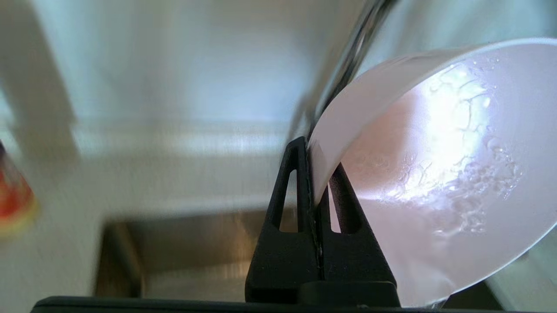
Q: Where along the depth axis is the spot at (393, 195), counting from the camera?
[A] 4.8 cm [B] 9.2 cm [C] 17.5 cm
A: C
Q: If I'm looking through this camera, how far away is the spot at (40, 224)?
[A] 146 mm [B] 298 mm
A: B
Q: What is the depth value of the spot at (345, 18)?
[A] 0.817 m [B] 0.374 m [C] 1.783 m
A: B
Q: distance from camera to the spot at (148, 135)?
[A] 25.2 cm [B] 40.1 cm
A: B
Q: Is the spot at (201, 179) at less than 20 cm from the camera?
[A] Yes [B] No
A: B
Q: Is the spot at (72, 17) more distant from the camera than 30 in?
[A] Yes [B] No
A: B
